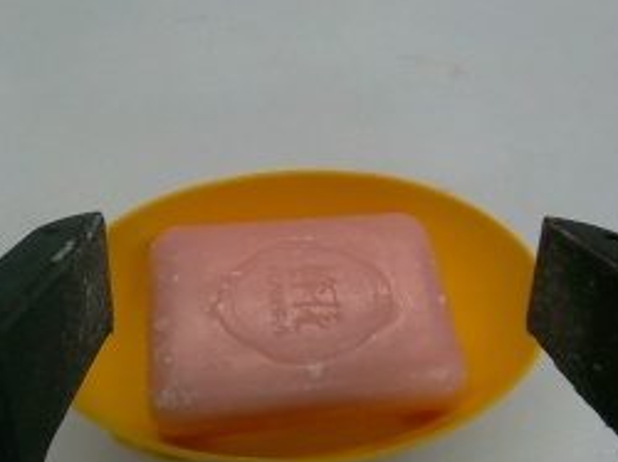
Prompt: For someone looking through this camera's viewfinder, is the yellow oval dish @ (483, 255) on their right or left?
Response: right

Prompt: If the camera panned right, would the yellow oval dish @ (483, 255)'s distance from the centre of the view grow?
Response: no

